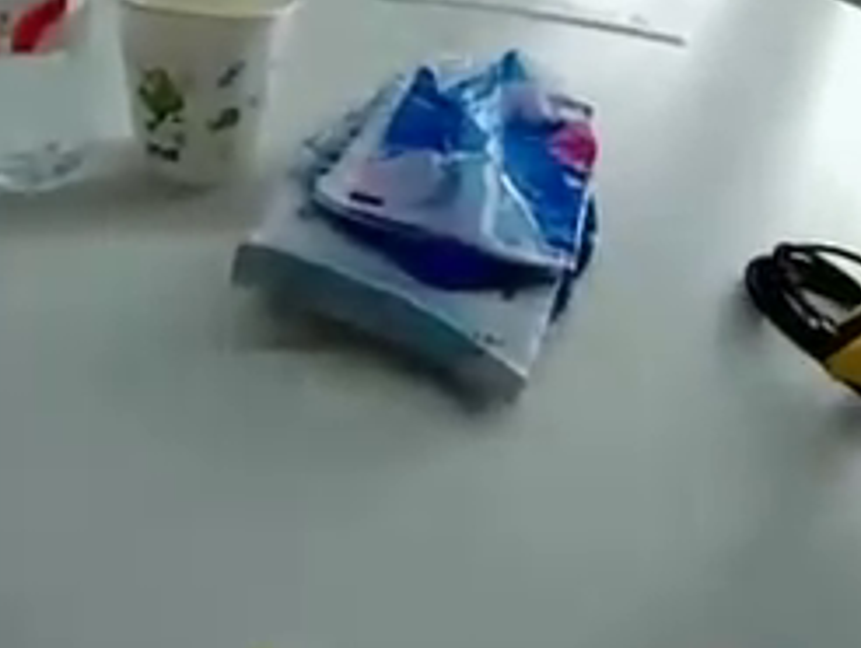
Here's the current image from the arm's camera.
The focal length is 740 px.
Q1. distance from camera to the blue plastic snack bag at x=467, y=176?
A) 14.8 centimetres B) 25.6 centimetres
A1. B

